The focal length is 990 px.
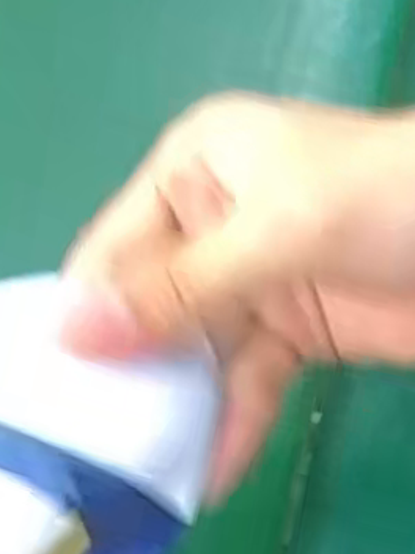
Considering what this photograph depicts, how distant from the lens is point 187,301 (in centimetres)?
21.3

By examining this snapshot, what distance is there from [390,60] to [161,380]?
252 mm

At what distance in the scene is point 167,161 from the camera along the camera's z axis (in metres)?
0.254

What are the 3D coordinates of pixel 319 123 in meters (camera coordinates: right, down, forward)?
(0.029, -0.039, 0.250)

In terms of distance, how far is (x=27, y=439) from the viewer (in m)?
0.201

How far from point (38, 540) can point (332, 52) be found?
0.290 metres

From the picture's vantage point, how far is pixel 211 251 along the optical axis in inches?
8.40

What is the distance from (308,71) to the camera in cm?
42.8

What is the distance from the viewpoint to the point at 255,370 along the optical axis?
254 millimetres

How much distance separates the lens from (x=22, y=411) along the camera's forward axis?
202 millimetres

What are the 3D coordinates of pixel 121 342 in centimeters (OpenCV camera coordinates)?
(-1.8, 1.4, 21.2)

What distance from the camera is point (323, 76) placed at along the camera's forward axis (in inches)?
16.80

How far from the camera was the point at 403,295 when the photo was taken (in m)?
0.236

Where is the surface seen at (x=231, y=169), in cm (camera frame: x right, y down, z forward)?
(0.6, -2.6, 24.3)
